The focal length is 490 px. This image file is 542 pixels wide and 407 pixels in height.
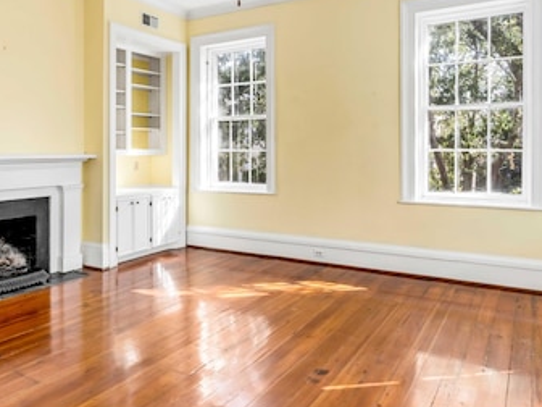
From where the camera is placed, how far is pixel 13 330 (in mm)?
3410

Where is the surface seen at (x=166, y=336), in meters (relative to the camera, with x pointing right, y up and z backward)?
(-0.70, -0.87, -3.36)

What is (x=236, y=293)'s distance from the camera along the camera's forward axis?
4367mm

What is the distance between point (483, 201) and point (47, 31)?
175 inches

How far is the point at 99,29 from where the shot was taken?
4.82 metres

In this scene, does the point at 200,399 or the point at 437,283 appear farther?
the point at 437,283

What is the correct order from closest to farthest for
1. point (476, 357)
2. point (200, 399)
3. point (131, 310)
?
point (200, 399)
point (476, 357)
point (131, 310)

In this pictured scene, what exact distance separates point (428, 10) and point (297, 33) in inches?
53.7

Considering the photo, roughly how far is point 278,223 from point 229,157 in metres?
1.06

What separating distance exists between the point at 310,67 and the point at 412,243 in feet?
6.86

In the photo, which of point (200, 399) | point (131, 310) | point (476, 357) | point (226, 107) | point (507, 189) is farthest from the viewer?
point (226, 107)

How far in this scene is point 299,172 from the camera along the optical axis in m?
5.44

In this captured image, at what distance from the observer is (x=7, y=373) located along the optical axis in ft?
9.11

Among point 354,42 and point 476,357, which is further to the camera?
point 354,42

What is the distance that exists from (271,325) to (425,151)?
239cm

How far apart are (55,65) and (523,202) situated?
4.58 meters

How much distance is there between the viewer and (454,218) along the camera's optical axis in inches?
185

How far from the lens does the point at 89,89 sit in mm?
4949

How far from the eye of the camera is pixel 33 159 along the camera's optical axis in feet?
14.6

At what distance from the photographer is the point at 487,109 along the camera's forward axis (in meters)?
4.54

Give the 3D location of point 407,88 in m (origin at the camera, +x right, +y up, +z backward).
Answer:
(1.31, 1.13, -4.76)

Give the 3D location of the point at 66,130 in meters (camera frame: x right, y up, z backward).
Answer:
(-2.11, 0.76, -4.91)

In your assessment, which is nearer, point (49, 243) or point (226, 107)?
point (49, 243)
